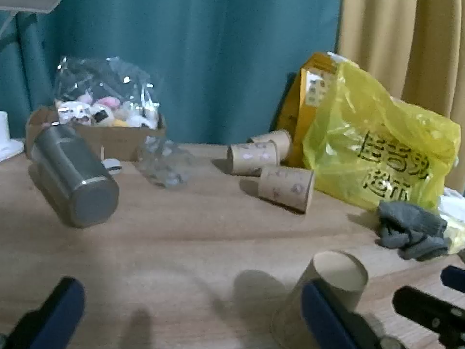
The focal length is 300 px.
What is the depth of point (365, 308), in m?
0.29
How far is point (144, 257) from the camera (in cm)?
32.5
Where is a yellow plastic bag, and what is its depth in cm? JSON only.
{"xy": [370, 146], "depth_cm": 49.2}
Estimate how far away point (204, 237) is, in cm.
37.3
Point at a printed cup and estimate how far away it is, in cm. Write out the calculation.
Pixel: (247, 159)
Edge pixels: (228, 161), (278, 156)
Apparent span = √((278 - 228)² + (161 - 156)²) = 50 px
Real span ≈ 9.3 cm
Depth = focal length · real span / apparent span = 300 · 9.3 / 50 = 55.8 cm
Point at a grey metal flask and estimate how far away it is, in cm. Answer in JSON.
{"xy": [72, 175], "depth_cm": 32.7}
